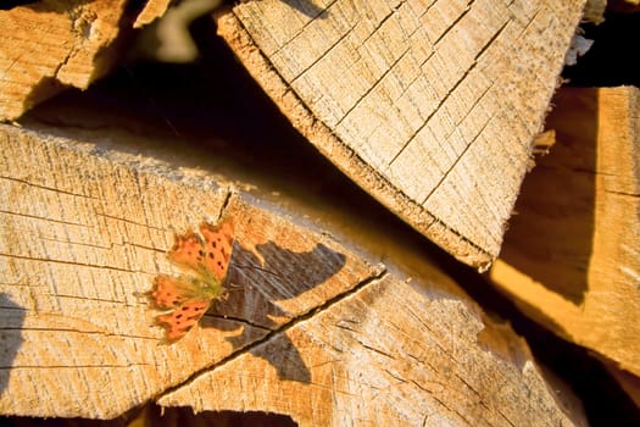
i need the depth for the point at (x=113, y=336)
Answer:
about 36.4cm
Report the depth value at the orange butterfly at (x=195, y=277).
Answer:
about 34.5cm
Give me the range from the camera to the point at (x=79, y=31).
Answer:
about 35.9cm
Can you measure the point at (x=79, y=31) to the orange butterfly at (x=195, y=277)?
Answer:
about 9.7cm
quick q: the point at (x=462, y=50) under 20cm from the cam?
Answer:
no
More than 20cm between the camera and the point at (x=245, y=17)?
Answer:
yes
Give the 3D distance separating the point at (x=462, y=50) and the point at (x=113, y=336).
Answer:
about 16.3cm
